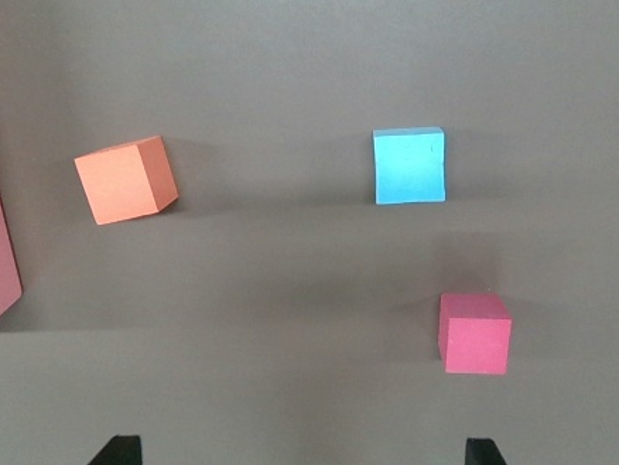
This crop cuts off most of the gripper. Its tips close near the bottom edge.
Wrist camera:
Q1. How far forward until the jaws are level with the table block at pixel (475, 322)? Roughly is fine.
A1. around 0.35 m

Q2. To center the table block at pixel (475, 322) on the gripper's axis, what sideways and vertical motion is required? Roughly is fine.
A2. 0.14 m right, 0.04 m down

